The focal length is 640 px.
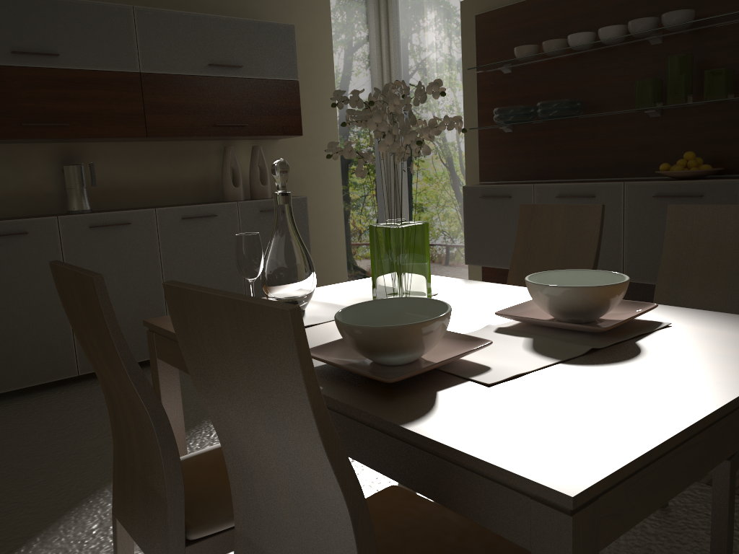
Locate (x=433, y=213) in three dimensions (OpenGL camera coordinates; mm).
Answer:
(552, 552, -5531)

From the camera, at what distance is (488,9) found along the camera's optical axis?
462cm

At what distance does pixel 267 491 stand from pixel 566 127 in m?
3.75

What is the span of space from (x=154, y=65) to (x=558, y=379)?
3633 mm

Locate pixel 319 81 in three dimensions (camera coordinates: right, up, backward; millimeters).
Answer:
(-404, 1573, -5156)

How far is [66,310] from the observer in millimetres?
1427

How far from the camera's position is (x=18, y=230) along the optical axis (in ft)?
11.8

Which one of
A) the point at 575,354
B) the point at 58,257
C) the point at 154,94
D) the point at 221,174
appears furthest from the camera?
the point at 221,174

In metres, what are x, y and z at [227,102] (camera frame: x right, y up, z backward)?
(-0.96, 1.18, -4.31)

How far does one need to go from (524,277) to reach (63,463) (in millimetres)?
2101

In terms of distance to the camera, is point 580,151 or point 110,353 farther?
point 580,151

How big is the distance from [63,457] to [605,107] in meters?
3.57

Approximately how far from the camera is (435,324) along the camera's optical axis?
1185 mm

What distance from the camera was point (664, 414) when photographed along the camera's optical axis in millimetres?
959

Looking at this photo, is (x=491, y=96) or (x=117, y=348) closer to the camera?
(x=117, y=348)

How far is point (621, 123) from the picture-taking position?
3.92 m

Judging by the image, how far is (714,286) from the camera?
1.91 m

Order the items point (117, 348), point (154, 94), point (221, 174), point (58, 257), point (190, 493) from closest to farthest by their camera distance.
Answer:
point (117, 348) < point (190, 493) < point (58, 257) < point (154, 94) < point (221, 174)

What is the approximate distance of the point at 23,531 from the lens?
87.9 inches

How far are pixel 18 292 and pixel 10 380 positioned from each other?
1.66ft

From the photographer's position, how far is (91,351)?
1395 millimetres

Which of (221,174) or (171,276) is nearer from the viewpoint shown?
(171,276)

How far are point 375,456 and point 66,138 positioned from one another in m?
3.40
